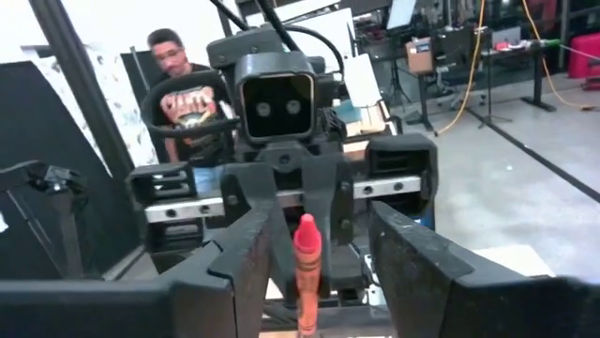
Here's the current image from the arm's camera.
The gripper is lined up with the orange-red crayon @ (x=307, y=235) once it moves 0.8 centimeters to the left and 0.1 centimeters down.
